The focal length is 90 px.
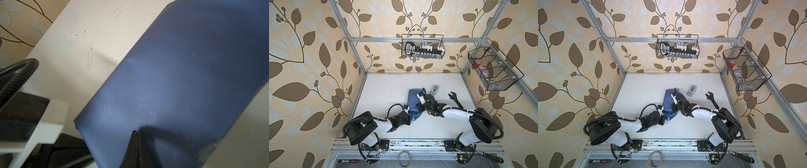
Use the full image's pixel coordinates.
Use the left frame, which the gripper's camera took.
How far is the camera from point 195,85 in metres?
0.089

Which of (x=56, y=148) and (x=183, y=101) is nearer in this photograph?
(x=183, y=101)

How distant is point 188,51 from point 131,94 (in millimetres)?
76

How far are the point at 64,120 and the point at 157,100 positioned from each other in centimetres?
10.0

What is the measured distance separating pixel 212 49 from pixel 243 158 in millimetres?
136

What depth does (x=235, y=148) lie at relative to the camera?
0.122 m

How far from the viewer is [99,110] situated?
11.4 centimetres

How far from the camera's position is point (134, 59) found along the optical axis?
4.82 inches

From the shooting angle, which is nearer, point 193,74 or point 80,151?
point 193,74

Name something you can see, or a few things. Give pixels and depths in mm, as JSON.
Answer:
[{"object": "paper", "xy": [174, 72], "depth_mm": 99}]

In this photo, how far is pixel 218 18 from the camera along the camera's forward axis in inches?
4.06

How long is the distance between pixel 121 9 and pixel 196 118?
32.8 centimetres

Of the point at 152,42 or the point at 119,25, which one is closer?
the point at 152,42

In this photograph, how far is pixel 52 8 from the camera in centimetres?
43.9

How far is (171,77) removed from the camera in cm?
9.9

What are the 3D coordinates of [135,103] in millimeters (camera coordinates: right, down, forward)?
(-3, 22, 103)

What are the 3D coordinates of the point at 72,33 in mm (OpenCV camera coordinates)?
(-230, -160, 332)

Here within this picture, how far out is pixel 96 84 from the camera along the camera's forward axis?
0.226 metres
